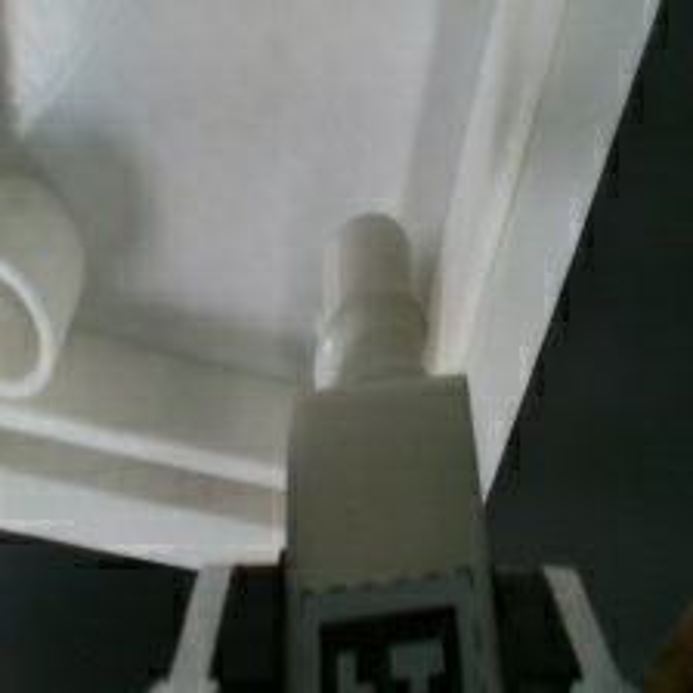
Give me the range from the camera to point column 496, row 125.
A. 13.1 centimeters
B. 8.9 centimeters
A
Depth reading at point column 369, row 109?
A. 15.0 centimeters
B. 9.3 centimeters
A
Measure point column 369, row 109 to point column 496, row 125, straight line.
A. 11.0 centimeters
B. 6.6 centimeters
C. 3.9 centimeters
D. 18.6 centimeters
C
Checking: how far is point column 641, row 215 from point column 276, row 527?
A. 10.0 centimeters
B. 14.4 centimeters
B
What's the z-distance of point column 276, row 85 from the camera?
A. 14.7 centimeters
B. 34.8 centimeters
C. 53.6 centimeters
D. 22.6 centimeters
A
